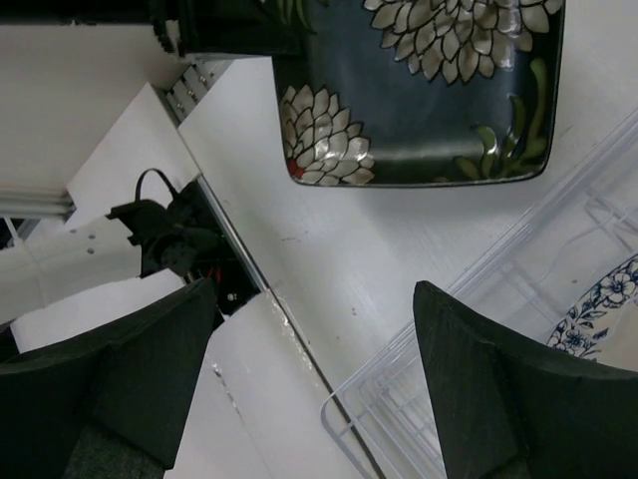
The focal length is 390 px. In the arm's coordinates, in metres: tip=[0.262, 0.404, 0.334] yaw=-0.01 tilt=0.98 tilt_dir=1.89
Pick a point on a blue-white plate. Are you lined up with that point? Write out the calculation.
Blue-white plate: pixel (603, 310)
Going straight down, the gripper lands at: (448, 264)
Error right in the picture ≈ 0.138 m
Error up in the picture ≈ -0.040 m
Picture right, in the arm's axes = (cos(yaw), sin(yaw)) = (cos(-0.01), sin(-0.01)) = (1.000, -0.010)
Picture up, in the arm's axes = (-sin(yaw), cos(yaw)) = (0.010, 1.000)
Move = error right · picture right + error up · picture up = 0.138 · (1.000, -0.010) + (-0.040) · (0.010, 1.000) = (0.138, -0.041) m
Goal = tip + move = (0.262, 0.404) + (0.138, -0.041) = (0.400, 0.363) m
Length of the move = √(0.138² + (-0.041)²) = 0.144 m
Lined up (within 0.02 m)? 0.144 ≥ 0.02, so no
